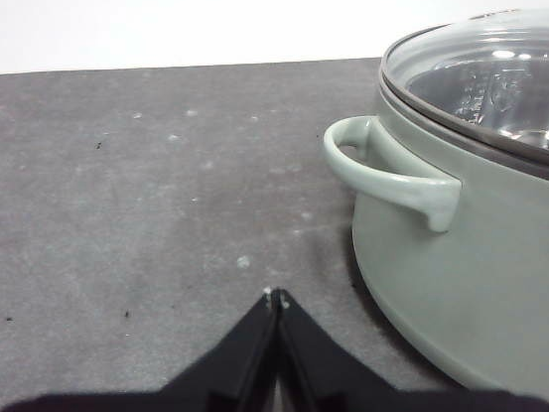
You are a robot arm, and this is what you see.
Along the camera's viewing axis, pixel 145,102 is 0.595 m out.
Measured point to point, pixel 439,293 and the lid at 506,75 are 0.187 m apart.
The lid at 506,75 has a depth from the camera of 0.311 m.
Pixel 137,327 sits 0.278 m from the camera.
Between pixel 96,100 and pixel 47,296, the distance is 0.370 m.
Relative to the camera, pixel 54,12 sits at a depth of 0.669 m.
